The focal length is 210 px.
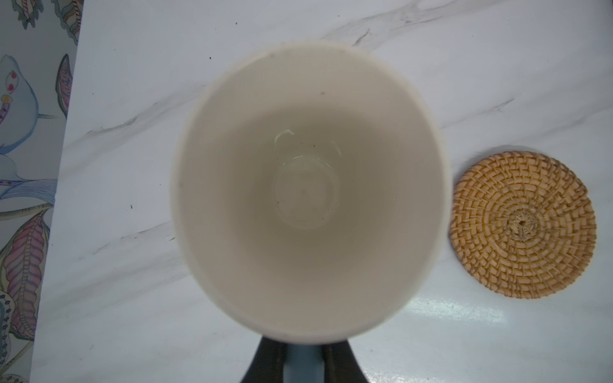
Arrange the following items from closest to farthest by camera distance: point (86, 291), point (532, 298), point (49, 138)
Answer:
point (532, 298)
point (86, 291)
point (49, 138)

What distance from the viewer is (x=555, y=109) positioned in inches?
6.97

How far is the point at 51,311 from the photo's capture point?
0.635 feet

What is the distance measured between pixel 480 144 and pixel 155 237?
0.289 meters

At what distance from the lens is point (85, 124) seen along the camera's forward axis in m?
0.202

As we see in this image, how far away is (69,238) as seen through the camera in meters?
0.196

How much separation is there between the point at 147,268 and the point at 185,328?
2.32 inches

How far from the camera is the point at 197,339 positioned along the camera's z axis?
18.4cm

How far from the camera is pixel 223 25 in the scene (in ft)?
0.654

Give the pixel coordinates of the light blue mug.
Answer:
(305, 185)

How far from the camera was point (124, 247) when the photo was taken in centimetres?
19.3

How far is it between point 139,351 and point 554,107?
1.314 ft

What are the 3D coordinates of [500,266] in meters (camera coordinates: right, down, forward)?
(0.155, 0.059, 0.168)

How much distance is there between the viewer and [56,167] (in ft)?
0.813

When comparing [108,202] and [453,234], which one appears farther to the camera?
[108,202]

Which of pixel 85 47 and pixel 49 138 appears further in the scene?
pixel 49 138

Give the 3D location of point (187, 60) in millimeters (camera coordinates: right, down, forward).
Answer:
(-107, -109, 199)

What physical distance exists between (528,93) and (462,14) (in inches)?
3.29
